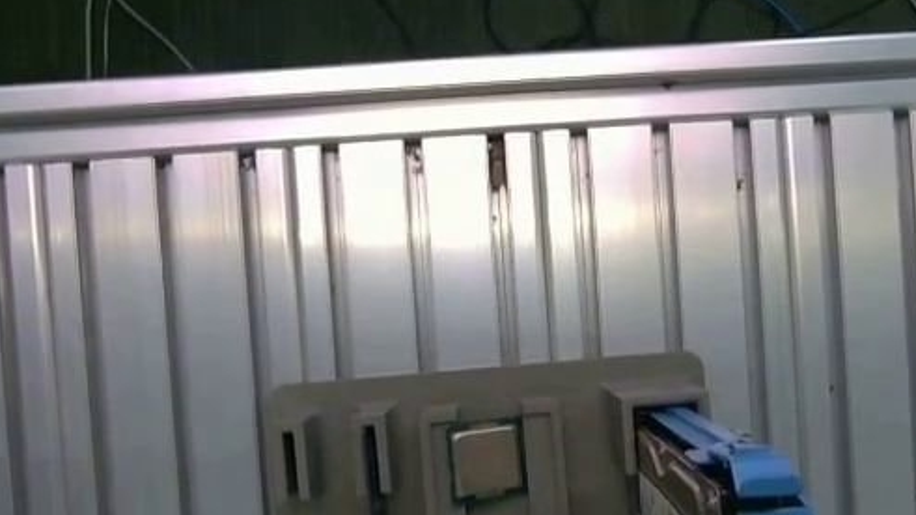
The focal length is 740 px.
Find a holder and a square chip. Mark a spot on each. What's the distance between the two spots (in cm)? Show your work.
Holder: at (484, 400), depth: about 34.7 cm
Square chip: at (484, 463), depth: about 33.9 cm
Difference in the image plane: about 2.8 cm
Depth difference = 34.7 - 33.9 = 0.8 cm
Distance = sqrt(difference in the image plane^2 + depth difference^2) = sqrt(2.8^2 + 0.8^2) = 2.9 cm
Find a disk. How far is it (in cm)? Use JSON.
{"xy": [719, 506], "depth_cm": 20.4}
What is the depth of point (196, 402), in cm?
35.4
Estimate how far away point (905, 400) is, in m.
0.362
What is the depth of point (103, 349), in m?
0.353
